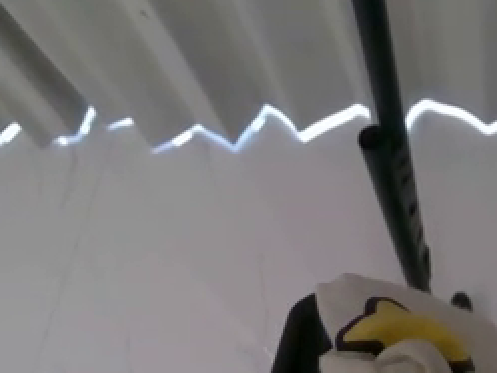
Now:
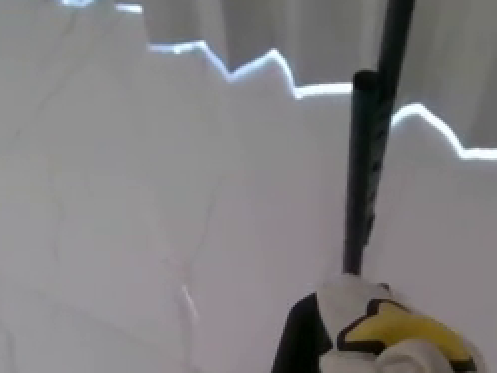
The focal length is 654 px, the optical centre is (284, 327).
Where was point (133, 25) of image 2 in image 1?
[129, 137]
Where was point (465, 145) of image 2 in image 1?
[487, 120]
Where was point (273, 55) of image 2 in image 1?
[267, 111]
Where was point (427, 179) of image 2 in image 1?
[464, 165]
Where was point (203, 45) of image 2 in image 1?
[199, 128]
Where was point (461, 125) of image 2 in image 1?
[476, 104]
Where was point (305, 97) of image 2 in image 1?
[312, 138]
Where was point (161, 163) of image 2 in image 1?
[201, 255]
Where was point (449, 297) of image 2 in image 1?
out of view
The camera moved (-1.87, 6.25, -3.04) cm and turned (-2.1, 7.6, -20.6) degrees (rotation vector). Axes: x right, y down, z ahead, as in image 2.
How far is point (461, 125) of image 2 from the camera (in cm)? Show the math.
Match in image 1: (476, 104)
Lens distortion: small
With the camera's turn undone = (476, 104) rotated by (2.1, -7.6, 20.6) degrees = (456, 151)
Shift in y = 151 - 125 = 26 px
Pixels from centre = 151 - 327 = -176 px
Depth = (focal length · move down - pixels from centre · move ahead) / shift = (654 · 6.25 - (-176) · (-3.04)) / 26 = (4087.5 - 535.04) / 26 = 3552.46 / 26 = 136.6 cm
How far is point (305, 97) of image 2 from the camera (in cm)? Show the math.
Match in image 1: (312, 138)
Lens distortion: small
With the camera's turn undone = (312, 138) rotated by (2.1, -7.6, 20.6) degrees = (296, 120)
Shift in y = 120 - 97 = 23 px
Pixels from centre = 120 - 327 = -207 px
Depth = (focal length · move down - pixels from centre · move ahead) / shift = (654 · 6.25 - (-207) · (-3.04)) / 23 = (4087.5 - 629.28) / 23 = 3458.22 / 23 = 150.4 cm
